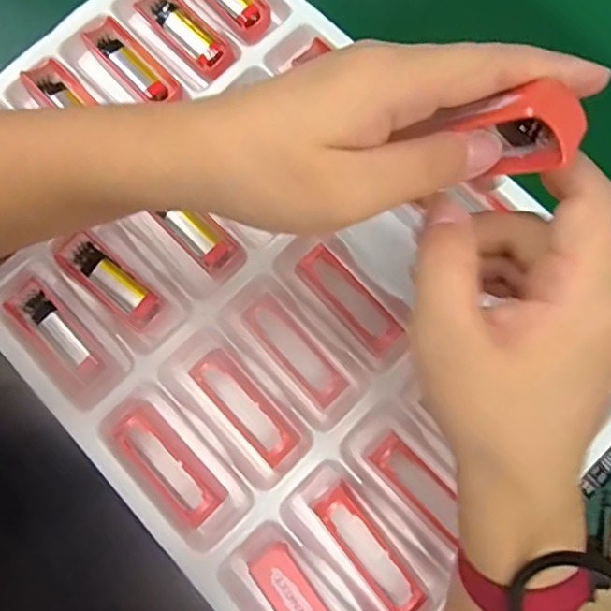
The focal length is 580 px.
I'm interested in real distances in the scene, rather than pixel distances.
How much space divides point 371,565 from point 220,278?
20.0cm

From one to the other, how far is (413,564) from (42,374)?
0.25 meters

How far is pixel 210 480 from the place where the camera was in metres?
0.37

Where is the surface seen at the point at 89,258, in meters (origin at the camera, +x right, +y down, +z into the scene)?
(-0.145, -0.032, 0.382)

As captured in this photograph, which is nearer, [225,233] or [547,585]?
[547,585]

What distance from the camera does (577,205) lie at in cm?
21.5

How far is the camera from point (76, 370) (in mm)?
367

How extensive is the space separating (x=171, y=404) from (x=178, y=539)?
0.08 meters

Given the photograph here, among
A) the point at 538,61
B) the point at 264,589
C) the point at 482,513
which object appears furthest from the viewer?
the point at 264,589

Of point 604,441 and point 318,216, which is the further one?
point 604,441

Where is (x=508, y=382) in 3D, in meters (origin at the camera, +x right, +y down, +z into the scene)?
(0.073, 0.027, 0.217)

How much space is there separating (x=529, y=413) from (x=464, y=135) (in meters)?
0.11

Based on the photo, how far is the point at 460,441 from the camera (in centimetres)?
23.2

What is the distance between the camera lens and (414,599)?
347 mm

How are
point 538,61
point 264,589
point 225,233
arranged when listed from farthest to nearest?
point 225,233 > point 264,589 > point 538,61

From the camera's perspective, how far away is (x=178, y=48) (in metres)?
0.41

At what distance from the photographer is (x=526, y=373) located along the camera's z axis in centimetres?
21.6

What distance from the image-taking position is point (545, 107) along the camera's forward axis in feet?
0.65

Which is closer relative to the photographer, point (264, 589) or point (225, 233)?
point (264, 589)

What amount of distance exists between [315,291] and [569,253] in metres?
0.19

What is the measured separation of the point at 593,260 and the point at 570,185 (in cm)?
3.0

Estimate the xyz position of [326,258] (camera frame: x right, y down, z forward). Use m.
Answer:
(0.013, -0.031, 0.380)

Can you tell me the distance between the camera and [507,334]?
21.9 centimetres
